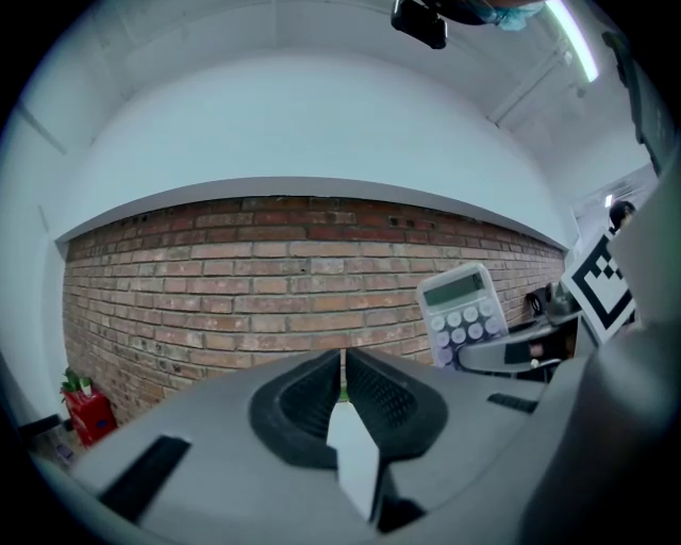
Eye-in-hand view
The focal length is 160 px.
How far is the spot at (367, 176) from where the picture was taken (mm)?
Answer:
Approx. 427 millimeters
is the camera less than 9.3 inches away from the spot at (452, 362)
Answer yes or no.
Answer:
Yes
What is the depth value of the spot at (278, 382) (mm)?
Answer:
Approx. 60 millimeters
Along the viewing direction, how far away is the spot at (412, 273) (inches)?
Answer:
Approx. 21.7 inches
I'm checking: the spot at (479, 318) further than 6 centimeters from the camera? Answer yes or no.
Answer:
Yes
